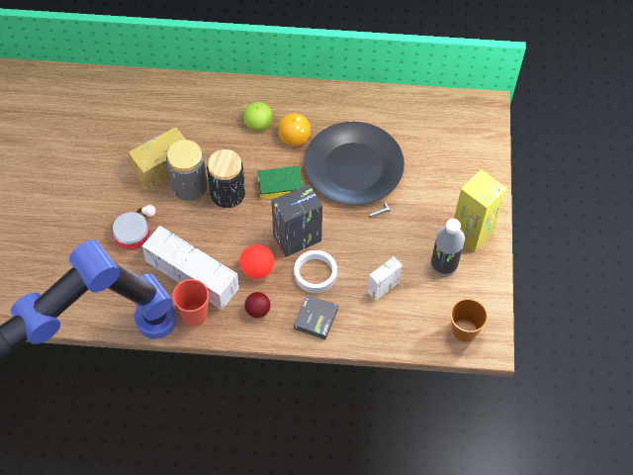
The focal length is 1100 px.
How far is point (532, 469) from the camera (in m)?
3.032
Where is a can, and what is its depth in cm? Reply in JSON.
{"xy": [131, 231], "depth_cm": 249.1}
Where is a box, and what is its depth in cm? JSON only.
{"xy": [479, 209], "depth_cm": 237.0}
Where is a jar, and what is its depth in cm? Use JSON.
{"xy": [186, 169], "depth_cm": 246.1}
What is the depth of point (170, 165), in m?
2.472
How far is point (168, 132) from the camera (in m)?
2.577
